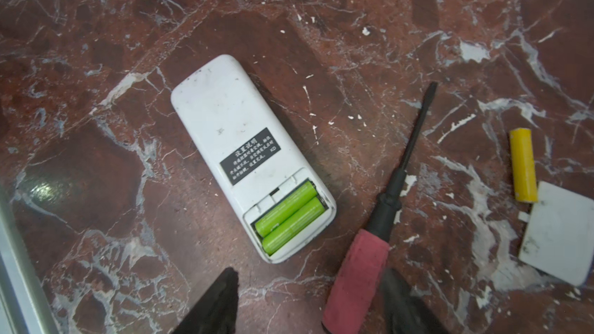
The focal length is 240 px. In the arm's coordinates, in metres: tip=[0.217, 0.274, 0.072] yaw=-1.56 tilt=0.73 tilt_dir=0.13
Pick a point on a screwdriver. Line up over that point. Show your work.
Screwdriver: pixel (354, 288)
Spot straight below the gripper: (314, 251)
Offset right in the picture: about 0.023 m
Offset up in the picture: about -0.015 m
Picture right, in the arm's axes = (cos(yaw), sin(yaw)) = (cos(-1.56), sin(-1.56)) = (0.011, -1.000)
Picture up, in the arm's axes = (-sin(yaw), cos(yaw)) = (1.000, 0.011)
Move = offset right * picture right + offset up * picture up = 0.023 * (0.011, -1.000) + (-0.015) * (1.000, 0.011) = (-0.015, -0.023) m
Goal = tip + move = (0.217, 0.274) + (-0.015, -0.023) = (0.202, 0.251) m
Length of the move = sqrt((-0.015)^2 + (-0.023)^2) = 0.027 m
Lined up already (within 0.02 m)? 0.027 >= 0.02, so no
